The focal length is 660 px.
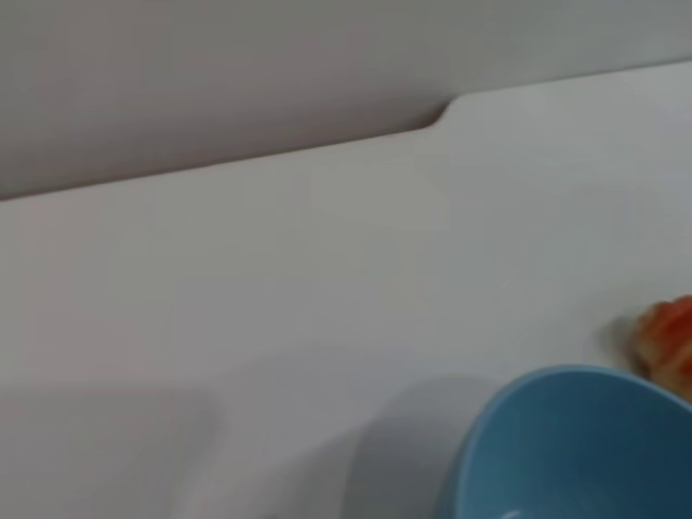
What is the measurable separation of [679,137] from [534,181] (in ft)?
0.599

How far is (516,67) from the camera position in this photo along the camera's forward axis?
0.477 meters

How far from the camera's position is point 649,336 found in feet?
1.138

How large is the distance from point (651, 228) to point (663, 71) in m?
0.228

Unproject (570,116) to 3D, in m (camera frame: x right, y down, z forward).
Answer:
(0.175, -0.111, 0.503)

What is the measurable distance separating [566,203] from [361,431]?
0.233 metres

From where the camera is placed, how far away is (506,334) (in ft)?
1.145

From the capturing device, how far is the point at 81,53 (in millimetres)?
284

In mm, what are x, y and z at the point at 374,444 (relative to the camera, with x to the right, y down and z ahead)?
(15, 79, 285)

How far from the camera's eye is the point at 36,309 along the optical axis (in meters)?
0.272

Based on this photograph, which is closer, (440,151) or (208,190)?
(208,190)

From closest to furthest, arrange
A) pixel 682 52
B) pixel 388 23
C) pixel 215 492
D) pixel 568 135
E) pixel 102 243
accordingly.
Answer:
pixel 215 492 < pixel 102 243 < pixel 388 23 < pixel 568 135 < pixel 682 52

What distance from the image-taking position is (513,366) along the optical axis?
337 millimetres

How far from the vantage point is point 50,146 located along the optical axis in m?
0.316

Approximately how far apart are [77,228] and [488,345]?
20.8 cm

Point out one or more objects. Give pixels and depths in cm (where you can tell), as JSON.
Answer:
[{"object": "bread", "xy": [669, 342], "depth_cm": 33.6}, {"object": "blue bowl", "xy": [572, 455]}]

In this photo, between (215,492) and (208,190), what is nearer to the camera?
(215,492)

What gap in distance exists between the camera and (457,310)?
348 mm
